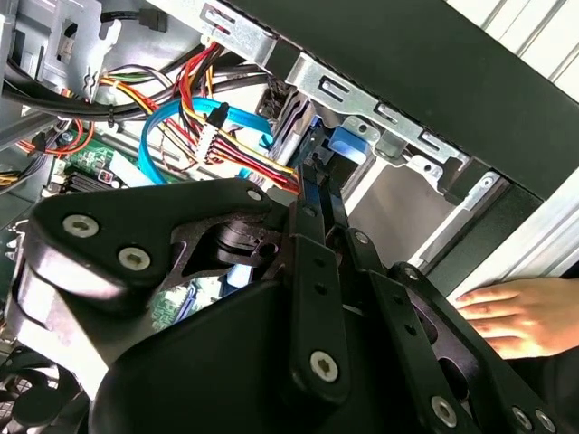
1. Please compute the straight-line distance between pixel [576, 130] and pixel [428, 113]. Measure in inches. Digits only.
2.3
2. Please compute the straight-line distance between pixel [31, 367] and pixel [110, 137]. Measure in inches. Digits only.
9.4
3. Please compute the straight-line distance between pixel [539, 98] and pixel [37, 191]. Measure in inches. Digits only.
15.0
